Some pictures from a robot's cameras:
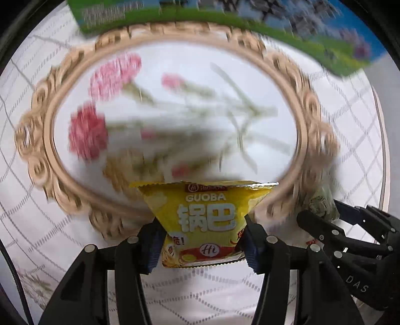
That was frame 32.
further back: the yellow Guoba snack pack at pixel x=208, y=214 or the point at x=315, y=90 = the point at x=315, y=90
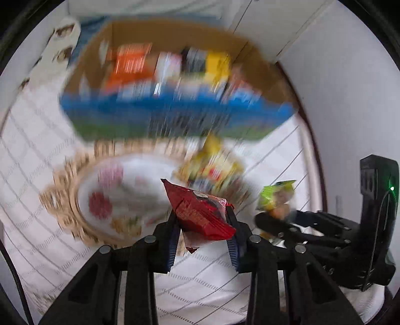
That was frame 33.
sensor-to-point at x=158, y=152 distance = 9.7 inches
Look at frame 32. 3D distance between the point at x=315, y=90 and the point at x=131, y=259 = 8.0 inches
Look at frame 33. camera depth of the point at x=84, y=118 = 6.2 inches
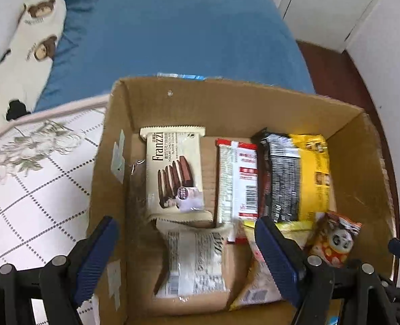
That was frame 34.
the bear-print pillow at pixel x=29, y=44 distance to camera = 22.3 inches
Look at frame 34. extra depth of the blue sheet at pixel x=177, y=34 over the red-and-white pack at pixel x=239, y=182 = 18.9 inches
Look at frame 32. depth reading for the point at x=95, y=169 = 4.0 inches
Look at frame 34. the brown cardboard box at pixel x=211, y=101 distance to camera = 8.2 inches
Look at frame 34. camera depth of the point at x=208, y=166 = 10.1 inches
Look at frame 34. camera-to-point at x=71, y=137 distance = 9.7 inches
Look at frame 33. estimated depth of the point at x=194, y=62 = 10.9 inches
